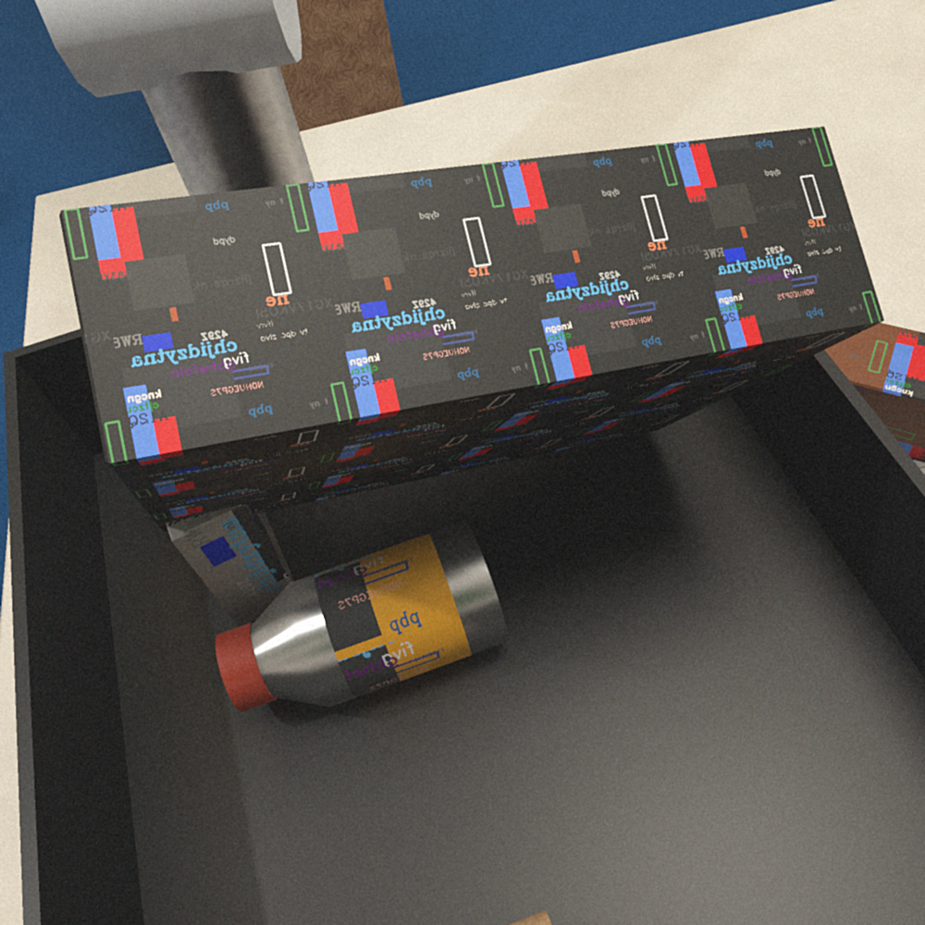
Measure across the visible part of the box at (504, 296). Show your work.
Actual size ≈ 21.1 cm
Edge pixels: (90, 375), (856, 230)
Size in pixels = √((856 − 90)² + (375 − 230)²) = 780 px
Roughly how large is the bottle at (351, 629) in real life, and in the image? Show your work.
Actual size ≈ 10.2 cm
Edge pixels: (222, 675), (490, 580)
Size in pixels = √((490 − 222)² + (675 − 580)²) = 284 px
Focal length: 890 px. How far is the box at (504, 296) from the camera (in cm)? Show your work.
Depth = focal length × actual size ÷ size in pixels = 890 × 21.1 ÷ 780 = 24.1 cm
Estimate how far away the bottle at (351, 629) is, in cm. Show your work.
Depth = focal length × actual size ÷ size in pixels = 890 × 10.2 ÷ 284 = 32.0 cm
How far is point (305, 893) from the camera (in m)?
0.308
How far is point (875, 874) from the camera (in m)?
0.291
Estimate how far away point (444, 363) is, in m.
0.221
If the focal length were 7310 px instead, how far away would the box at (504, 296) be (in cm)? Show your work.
Depth = focal length × actual size ÷ size in pixels = 7310 × 21.1 ÷ 780 = 197.7 cm
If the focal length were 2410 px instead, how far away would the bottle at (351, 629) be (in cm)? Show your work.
Depth = focal length × actual size ÷ size in pixels = 2410 × 10.2 ÷ 284 = 86.6 cm
